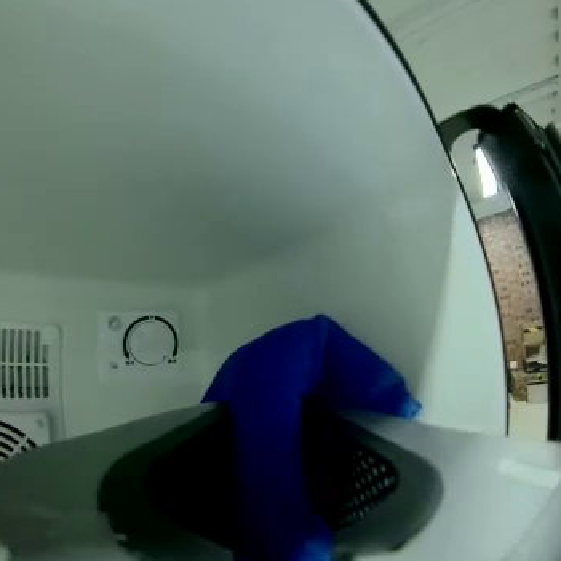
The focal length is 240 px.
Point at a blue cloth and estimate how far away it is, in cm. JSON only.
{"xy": [302, 362], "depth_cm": 10.1}
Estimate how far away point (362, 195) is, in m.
0.09
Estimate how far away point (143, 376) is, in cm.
17.4
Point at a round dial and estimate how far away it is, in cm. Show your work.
Location: (149, 341)
Edge pixels: (123, 341), (176, 341)
Size in pixels = 176 − 123 = 53 px
Real size ≈ 4.3 cm
Depth = focal length × real size ÷ size in pixels = 240 × 4.3 ÷ 53 = 19.5 cm
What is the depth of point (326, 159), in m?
0.07
